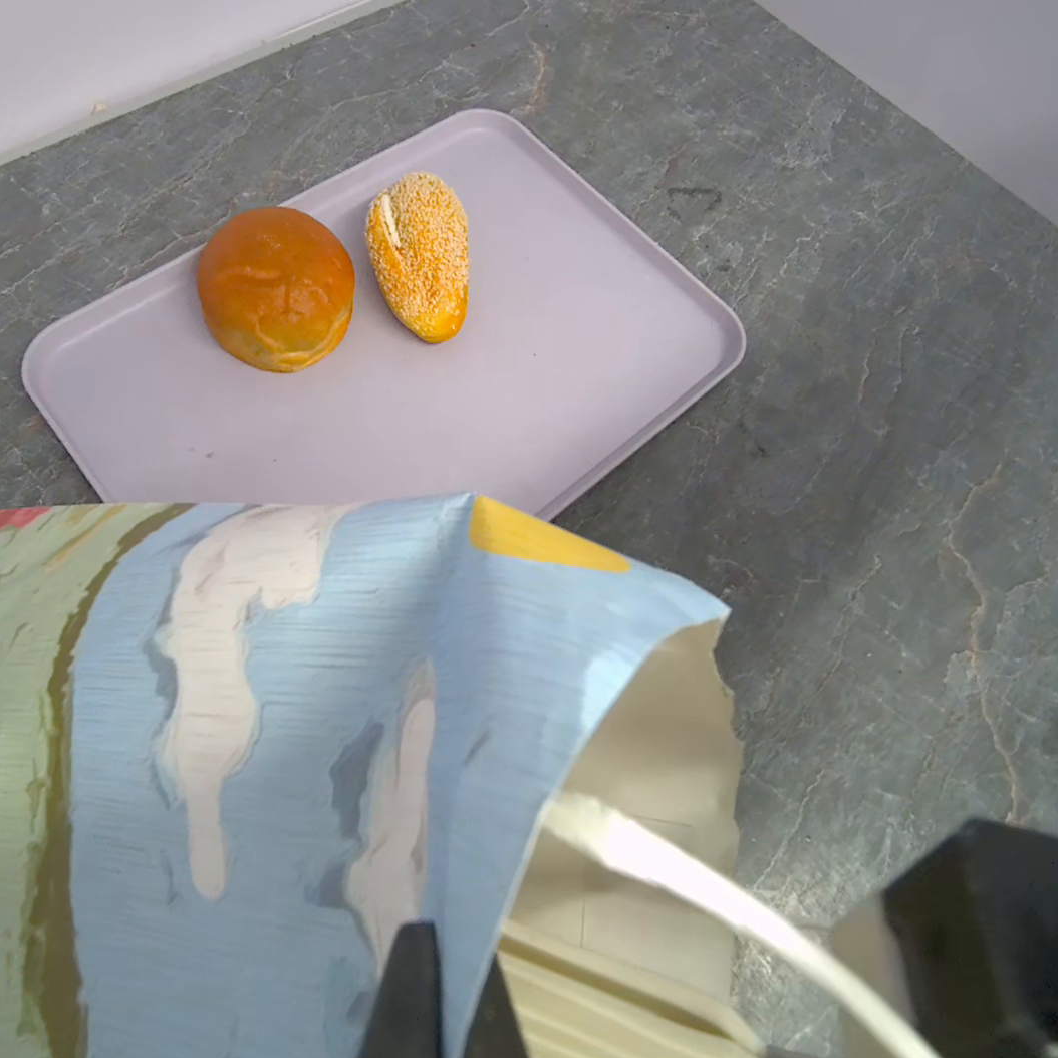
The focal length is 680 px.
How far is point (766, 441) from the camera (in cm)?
42.2
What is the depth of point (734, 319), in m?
0.440
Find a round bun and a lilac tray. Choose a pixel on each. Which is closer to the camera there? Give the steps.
Round bun: at (272, 270), depth ≈ 37.9 cm
Lilac tray: at (600, 337), depth ≈ 43.8 cm
Comparison: 37.9 < 43.8
Closer to the camera: round bun
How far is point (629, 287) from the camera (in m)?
0.456
